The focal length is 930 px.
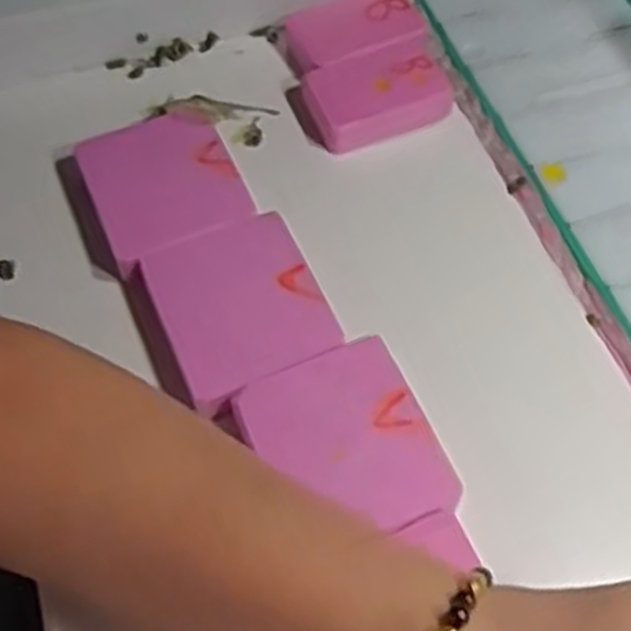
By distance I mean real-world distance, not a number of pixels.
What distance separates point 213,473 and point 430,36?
0.320 metres

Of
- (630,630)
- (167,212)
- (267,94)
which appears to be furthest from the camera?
(267,94)

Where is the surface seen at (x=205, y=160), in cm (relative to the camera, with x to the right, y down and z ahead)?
(-5.4, -7.7, 45.3)

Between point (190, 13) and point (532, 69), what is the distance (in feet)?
0.627

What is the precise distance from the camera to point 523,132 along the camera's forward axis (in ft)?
1.575

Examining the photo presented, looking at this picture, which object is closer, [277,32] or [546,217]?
[546,217]

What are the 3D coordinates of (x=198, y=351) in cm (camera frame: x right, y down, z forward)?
(-4.9, 1.4, 40.0)

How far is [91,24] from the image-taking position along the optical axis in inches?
19.05

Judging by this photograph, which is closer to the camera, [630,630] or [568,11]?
[630,630]

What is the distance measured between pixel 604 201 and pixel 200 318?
0.204 meters

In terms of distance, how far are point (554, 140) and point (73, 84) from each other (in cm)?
26.3

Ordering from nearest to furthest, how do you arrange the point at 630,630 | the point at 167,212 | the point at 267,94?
1. the point at 630,630
2. the point at 167,212
3. the point at 267,94

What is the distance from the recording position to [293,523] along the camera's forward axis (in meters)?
0.279

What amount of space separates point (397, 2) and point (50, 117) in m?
0.206

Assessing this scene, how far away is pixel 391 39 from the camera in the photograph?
49.7cm

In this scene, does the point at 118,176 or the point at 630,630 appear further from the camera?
the point at 118,176

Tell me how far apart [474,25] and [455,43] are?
1.7 cm

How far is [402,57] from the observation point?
487 millimetres

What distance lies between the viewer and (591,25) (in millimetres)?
512

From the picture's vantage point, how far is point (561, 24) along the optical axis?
514 mm

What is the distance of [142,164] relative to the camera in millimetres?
458

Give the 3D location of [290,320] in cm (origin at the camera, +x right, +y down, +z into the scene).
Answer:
(-1.1, 0.1, 40.8)

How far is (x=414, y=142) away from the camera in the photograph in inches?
19.01
